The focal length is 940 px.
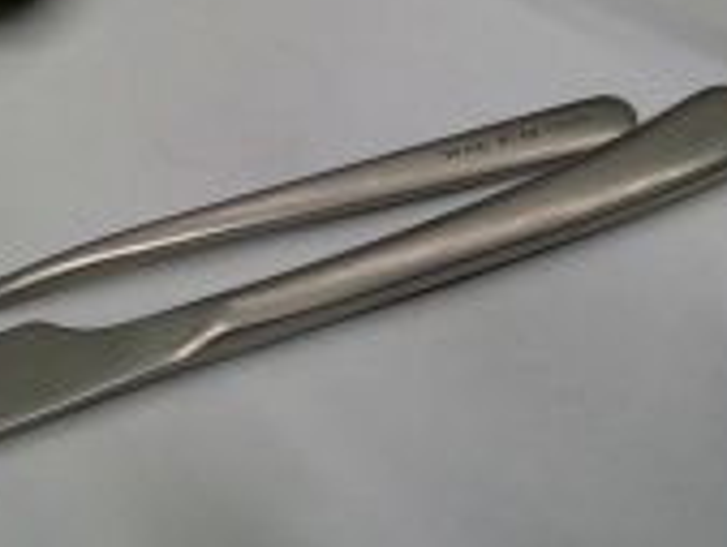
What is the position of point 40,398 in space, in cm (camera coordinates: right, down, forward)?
(-5.4, 2.1, 15.5)

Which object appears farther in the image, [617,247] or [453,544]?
[617,247]

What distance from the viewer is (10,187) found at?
0.627 feet

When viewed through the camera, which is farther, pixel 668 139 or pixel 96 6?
pixel 96 6

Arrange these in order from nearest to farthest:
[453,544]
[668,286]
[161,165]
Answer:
[453,544] < [668,286] < [161,165]

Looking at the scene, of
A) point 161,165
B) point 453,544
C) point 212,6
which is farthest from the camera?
point 212,6

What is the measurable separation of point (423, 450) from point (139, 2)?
13.7cm

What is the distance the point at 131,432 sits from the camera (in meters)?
0.153

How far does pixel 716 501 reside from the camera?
0.439 feet

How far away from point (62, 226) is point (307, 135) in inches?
2.04

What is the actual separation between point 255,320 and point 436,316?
0.101 ft

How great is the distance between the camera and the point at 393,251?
0.164m

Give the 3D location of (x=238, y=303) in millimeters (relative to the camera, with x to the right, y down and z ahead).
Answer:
(-22, 5, 163)

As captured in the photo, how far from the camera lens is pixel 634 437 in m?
0.141

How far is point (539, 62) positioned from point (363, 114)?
1.48 inches

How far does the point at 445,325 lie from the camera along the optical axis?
157mm

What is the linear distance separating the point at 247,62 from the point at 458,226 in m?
0.069

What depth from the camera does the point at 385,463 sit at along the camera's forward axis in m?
0.144

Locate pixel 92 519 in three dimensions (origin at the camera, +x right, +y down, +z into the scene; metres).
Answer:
(-0.042, 0.038, 0.144)

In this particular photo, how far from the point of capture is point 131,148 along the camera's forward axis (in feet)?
0.634

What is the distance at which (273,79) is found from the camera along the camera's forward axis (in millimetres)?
200

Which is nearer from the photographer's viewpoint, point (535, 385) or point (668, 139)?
point (535, 385)

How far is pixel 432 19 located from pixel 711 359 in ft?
0.321
